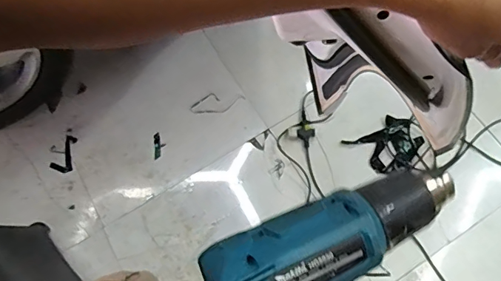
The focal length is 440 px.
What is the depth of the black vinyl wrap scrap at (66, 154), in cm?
145.2
